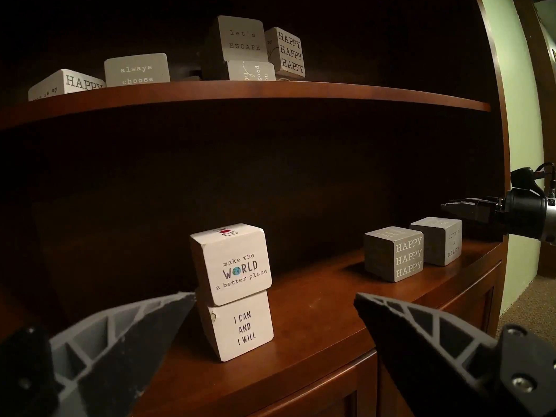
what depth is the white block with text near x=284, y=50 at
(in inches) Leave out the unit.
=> 16.0
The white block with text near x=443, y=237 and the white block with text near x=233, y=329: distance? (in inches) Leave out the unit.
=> 15.6
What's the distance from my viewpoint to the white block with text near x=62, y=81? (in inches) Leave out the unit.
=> 9.8
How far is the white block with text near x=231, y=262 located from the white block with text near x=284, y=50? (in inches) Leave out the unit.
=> 14.4
